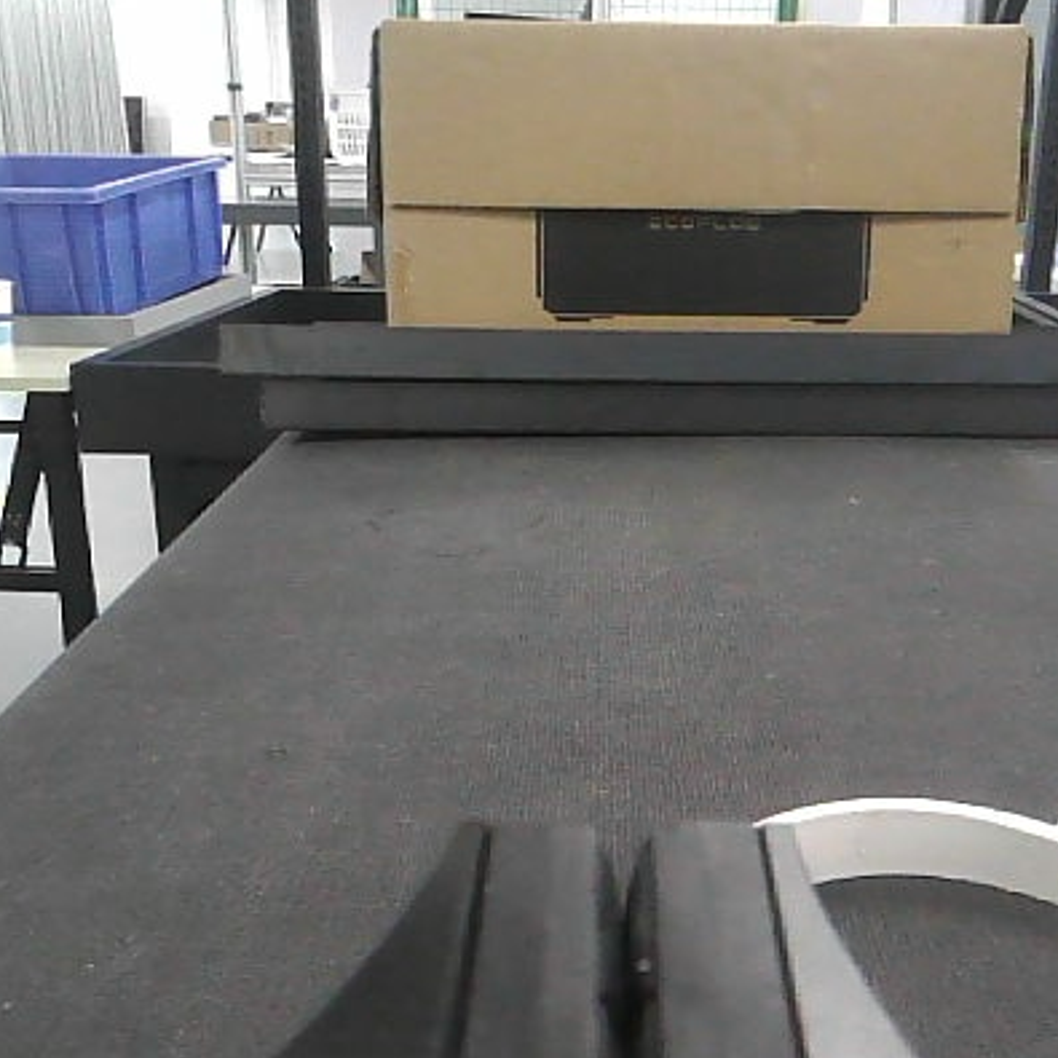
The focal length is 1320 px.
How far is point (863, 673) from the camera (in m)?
0.576
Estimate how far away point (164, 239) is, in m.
1.633
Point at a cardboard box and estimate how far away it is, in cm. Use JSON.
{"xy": [579, 175], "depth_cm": 93.7}
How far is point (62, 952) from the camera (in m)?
0.391
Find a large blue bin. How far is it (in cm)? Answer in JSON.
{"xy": [97, 231], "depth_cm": 147.4}
